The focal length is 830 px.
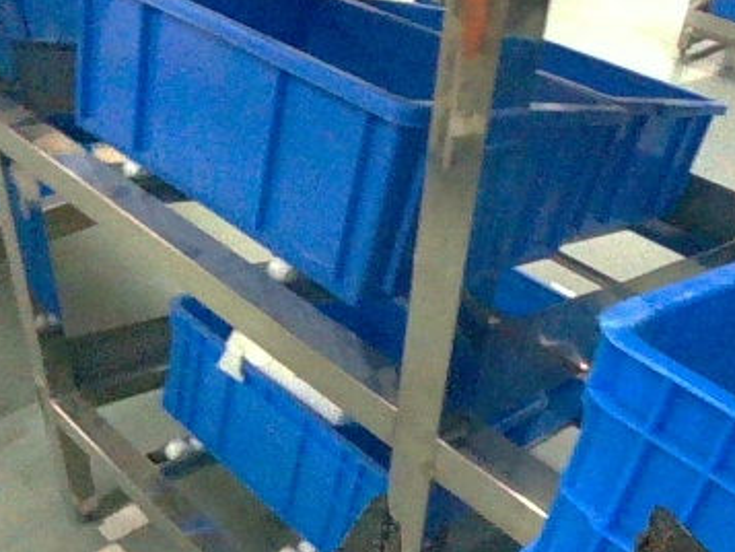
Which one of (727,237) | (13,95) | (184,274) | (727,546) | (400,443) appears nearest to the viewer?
(727,546)

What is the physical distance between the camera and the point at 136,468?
105.7 cm

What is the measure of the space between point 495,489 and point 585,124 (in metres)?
0.405

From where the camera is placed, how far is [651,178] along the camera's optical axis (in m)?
1.050

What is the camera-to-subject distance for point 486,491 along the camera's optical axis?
0.540 meters

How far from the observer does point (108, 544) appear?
1.275 meters

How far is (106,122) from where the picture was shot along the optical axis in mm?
885

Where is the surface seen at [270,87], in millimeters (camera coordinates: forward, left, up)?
(690, 77, 151)

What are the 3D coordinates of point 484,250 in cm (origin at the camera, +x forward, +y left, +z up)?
(49.5, -7.1, 1.5)

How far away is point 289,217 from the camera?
70.8 cm

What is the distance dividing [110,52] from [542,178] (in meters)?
0.440

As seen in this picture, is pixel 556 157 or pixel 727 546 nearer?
pixel 727 546

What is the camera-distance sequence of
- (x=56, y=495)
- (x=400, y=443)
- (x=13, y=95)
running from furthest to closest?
1. (x=56, y=495)
2. (x=13, y=95)
3. (x=400, y=443)

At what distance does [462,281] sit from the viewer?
1.624 ft

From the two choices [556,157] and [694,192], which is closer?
[556,157]

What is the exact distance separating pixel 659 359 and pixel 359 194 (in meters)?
0.376

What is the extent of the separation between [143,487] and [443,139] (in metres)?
0.731

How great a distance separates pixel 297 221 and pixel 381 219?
90 mm

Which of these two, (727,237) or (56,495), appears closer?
(727,237)

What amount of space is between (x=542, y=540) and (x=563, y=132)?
506mm

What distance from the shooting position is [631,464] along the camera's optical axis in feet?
1.028

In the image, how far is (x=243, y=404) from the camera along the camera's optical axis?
1015 millimetres

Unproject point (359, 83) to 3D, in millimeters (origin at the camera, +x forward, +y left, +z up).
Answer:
(618, 5, 140)
